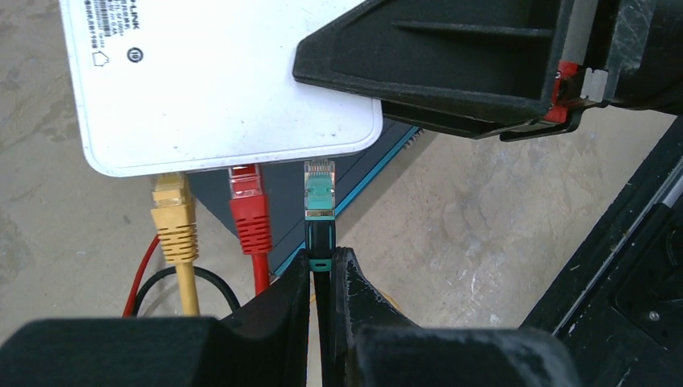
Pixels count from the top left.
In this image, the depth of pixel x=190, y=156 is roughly 12 centimeters.
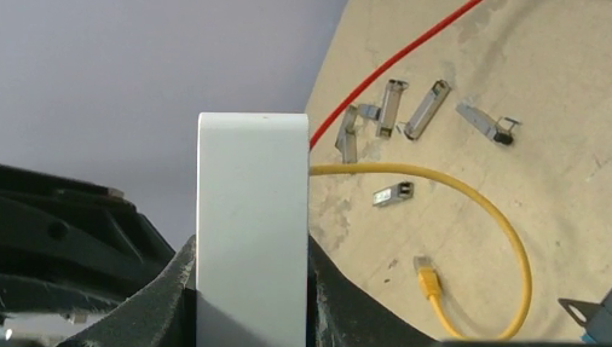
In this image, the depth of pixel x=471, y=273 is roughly 40 centimeters.
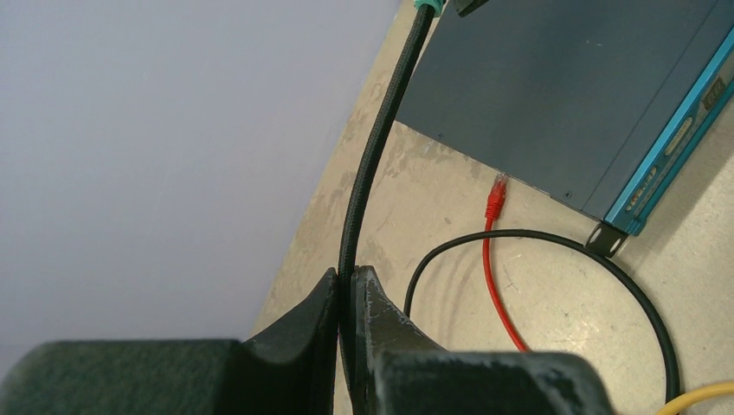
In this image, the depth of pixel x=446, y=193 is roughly 41 centimeters.
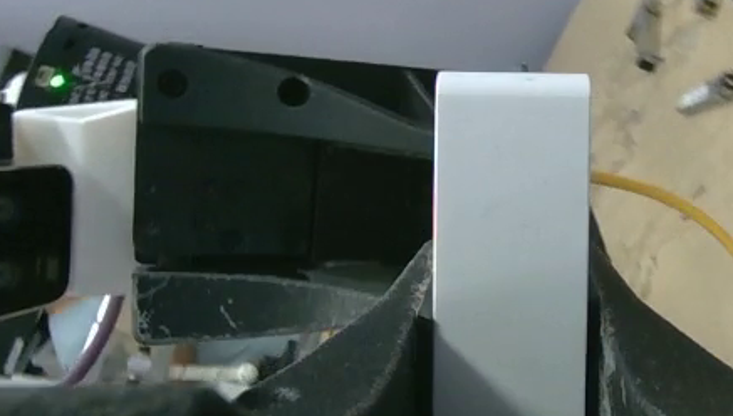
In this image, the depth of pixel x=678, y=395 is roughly 7 centimeters.
